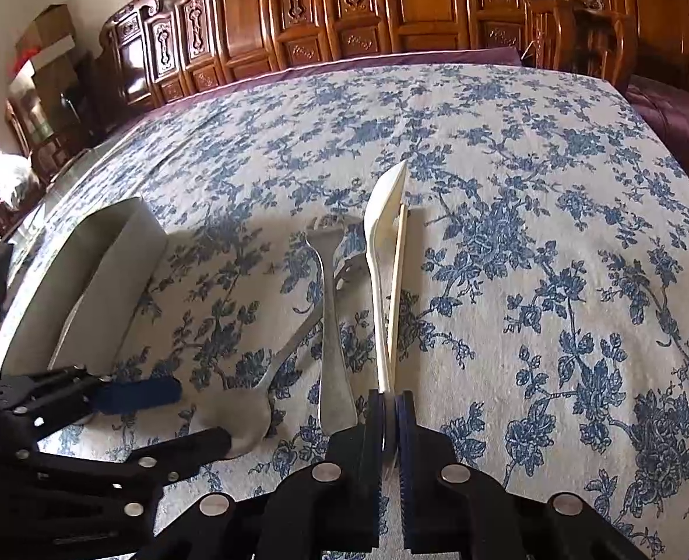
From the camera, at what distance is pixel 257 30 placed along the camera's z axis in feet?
3.718

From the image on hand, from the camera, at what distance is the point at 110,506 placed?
87 millimetres

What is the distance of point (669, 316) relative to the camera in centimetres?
15.7

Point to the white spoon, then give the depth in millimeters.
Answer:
(382,205), 187 millimeters

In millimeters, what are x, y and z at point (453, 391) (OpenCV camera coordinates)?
(55, 56, 169)

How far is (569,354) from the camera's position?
16.4 centimetres

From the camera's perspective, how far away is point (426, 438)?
9.0cm

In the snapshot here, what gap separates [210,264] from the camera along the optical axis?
0.286m

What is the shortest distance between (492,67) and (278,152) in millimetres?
395

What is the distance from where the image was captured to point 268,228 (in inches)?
11.67

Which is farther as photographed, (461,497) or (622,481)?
(622,481)

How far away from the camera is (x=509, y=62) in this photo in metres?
0.802

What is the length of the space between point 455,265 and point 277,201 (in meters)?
0.175

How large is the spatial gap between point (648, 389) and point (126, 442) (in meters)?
0.322

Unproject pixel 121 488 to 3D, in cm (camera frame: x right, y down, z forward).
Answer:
(-9.0, 7.6, 10.2)

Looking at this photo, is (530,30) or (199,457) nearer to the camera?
(199,457)

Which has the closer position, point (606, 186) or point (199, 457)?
point (199, 457)

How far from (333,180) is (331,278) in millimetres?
122
